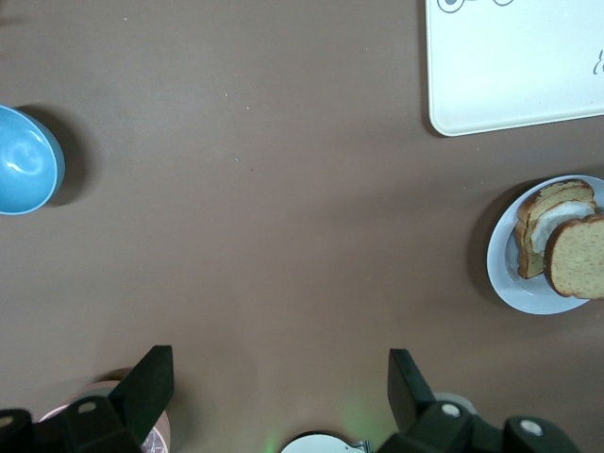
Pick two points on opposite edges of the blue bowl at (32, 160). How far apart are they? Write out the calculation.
True span ≈ 11.8 cm
Edges: (32, 118), (32, 210)
Span in the image = 210 - 118 = 92 px
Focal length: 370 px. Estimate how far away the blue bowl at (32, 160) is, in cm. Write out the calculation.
Depth = focal length * true span / span in the image = 370 * 11.8 / 92 = 47.5 cm
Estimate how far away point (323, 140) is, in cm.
50.7
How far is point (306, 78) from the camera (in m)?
0.482
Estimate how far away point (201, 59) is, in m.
0.469
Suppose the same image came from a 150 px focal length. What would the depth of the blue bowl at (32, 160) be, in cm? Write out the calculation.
Depth = focal length * true span / span in the image = 150 * 11.8 / 92 = 19.2 cm
